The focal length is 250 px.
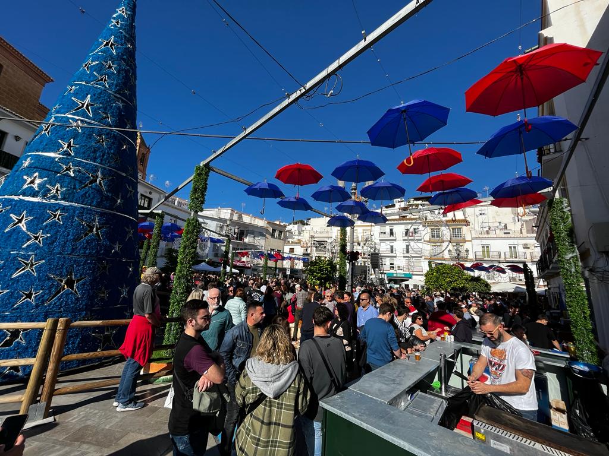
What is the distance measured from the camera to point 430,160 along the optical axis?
7.75 metres

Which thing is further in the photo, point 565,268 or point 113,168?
point 565,268

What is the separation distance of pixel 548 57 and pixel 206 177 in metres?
7.62

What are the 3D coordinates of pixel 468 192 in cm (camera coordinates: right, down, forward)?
(665, -146, 1028)

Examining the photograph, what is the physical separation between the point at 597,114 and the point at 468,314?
7.90m

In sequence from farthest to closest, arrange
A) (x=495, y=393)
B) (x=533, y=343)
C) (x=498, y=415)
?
(x=533, y=343) > (x=495, y=393) > (x=498, y=415)

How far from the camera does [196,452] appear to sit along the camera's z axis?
2.30 metres

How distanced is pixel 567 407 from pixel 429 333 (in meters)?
2.28

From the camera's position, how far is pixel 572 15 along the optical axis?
33.1 ft

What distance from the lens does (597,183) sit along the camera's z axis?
8375 millimetres

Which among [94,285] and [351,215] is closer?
[94,285]

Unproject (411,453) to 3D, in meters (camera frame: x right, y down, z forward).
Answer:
(0.57, 1.20, 1.35)

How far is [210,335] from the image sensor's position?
408cm

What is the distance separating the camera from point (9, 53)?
51.3 ft

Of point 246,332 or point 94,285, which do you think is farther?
point 94,285

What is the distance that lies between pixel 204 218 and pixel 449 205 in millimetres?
40555

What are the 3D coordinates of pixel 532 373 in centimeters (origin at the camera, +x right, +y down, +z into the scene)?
(265, 169, 295)

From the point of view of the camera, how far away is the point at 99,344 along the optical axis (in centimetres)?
480

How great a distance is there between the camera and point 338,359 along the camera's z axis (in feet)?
9.09

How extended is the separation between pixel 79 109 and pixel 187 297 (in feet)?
16.1

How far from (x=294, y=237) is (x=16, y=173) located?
5468 cm

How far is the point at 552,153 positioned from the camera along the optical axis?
11.6 metres

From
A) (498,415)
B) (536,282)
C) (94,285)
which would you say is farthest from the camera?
(536,282)
